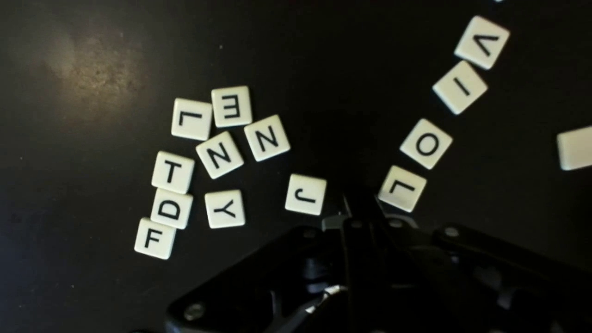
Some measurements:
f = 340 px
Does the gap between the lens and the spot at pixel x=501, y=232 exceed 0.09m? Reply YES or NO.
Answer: YES
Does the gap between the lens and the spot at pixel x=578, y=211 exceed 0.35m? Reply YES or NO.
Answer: NO
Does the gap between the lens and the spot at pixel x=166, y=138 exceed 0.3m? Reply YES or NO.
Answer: NO
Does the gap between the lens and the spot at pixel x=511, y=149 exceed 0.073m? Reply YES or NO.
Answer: YES
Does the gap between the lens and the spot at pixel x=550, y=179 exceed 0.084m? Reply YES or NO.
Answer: YES
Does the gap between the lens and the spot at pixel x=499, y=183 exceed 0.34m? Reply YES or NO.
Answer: NO
